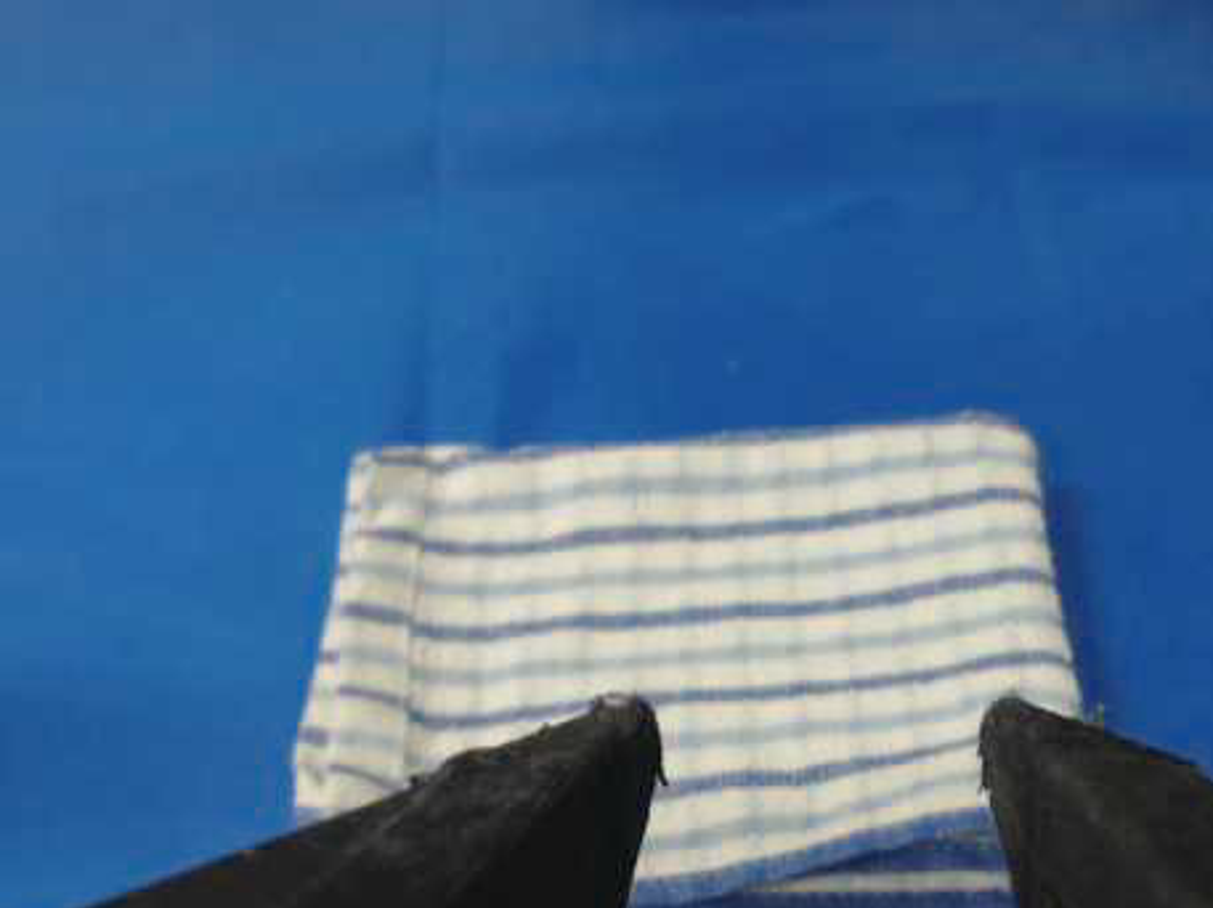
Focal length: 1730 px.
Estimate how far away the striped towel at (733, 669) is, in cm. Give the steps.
True size: about 18.1 cm
Opposite edges: (310, 684), (1071, 658)
Size in the image = sqrt((1071 - 310)^2 + (684 - 658)^2) = 761 px
Distance from the camera = focal length * true size / size in the image = 1730 * 18.1 / 761 = 41.1 cm
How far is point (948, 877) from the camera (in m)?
0.388
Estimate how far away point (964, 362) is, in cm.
50.6
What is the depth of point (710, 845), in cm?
39.1
